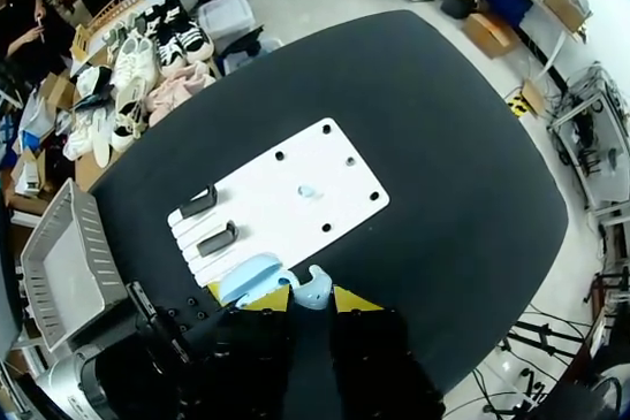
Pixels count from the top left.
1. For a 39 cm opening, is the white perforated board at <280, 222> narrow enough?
Yes
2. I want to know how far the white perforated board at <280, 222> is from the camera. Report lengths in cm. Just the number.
32.8
